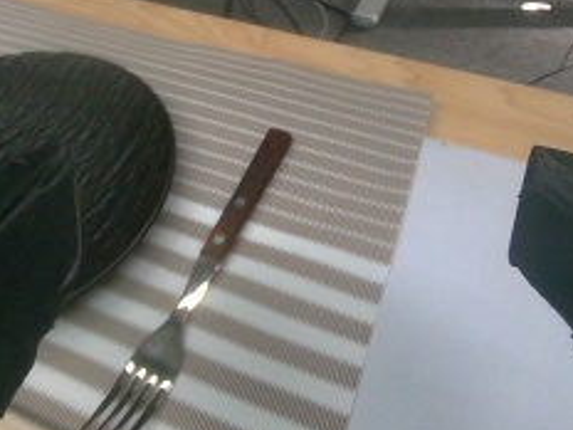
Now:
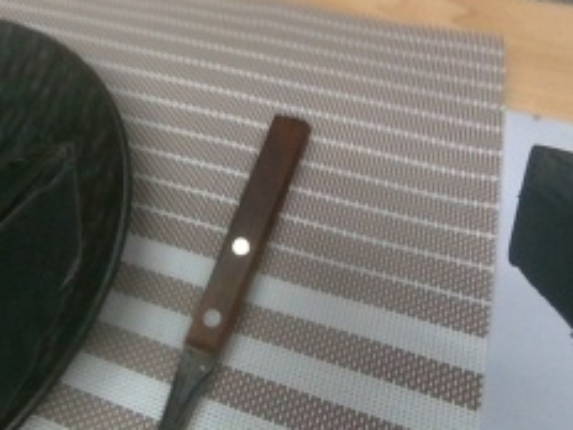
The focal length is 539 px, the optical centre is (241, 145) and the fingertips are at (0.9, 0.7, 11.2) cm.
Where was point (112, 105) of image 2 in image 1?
[165, 113]
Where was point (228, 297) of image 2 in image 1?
[229, 230]
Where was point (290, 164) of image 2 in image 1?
[277, 158]
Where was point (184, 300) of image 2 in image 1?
[200, 232]
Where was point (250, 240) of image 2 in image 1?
[247, 199]
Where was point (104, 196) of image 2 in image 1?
[158, 166]
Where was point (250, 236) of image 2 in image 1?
[248, 197]
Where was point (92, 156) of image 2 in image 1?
[150, 142]
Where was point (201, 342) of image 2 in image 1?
[210, 251]
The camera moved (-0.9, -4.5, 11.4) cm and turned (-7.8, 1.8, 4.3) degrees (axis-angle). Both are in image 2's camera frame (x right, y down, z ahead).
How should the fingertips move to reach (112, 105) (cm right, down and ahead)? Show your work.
Match in image 1: (165, 113)
Lens distortion: small
Without the rotation = (165, 113) rotated by (7.8, -1.8, -4.3) degrees = (141, 45)
Disparity in y = 45 - 105 = -60 px
Pixels from centre = 45 - 145 = -100 px
Depth = (focal length * move down - pixels from centre * move ahead) / disparity = (539 * (-4.5) - (-100) * 11.4) / (-60) = (-2425.5 - (-1140)) / (-60) = -1285.5 / (-60) = 21.4 cm
Right of the camera = (x - centre x) * depth / focal length = (112 - 241) * 21.4 / 539 = -5.1 cm
Down from the camera = (y - centre y) * depth / focal length = (105 - 145) * 21.4 / 539 = -1.6 cm
From the fingertips = (right, down, depth) - fingertips = (-5.1, -1.6, 21.4) - (0.9, 0.7, 11.2) = (-6.0, -2.3, 10.2) cm
If I closed now, would that point be between the fingertips? no
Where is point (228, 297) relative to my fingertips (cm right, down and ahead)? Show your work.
Match in image 1: (229, 230)
Lens distortion: small
Without the rotation = (229, 230) rotated by (7.8, -1.8, -4.3) degrees = (216, 157)
Disparity in y = 157 - 297 = -140 px
Pixels from centre = 157 - 145 = 12 px
Depth = (focal length * move down - pixels from centre * move ahead) / disparity = (539 * (-4.5) - 12 * 11.4) / (-140) = (-2425.5 - 136.8) / (-140) = -2562.3 / (-140) = 18.3 cm
Right of the camera = (x - centre x) * depth / focal length = (228 - 241) * 18.3 / 539 = -0.4 cm
Down from the camera = (y - centre y) * depth / focal length = (297 - 145) * 18.3 / 539 = 5.2 cm
From the fingertips = (right, down, depth) - fingertips = (-0.4, 5.2, 18.3) - (0.9, 0.7, 11.2) = (-1.3, 4.5, 7.1) cm
If I closed now, would that point be between the fingertips? no
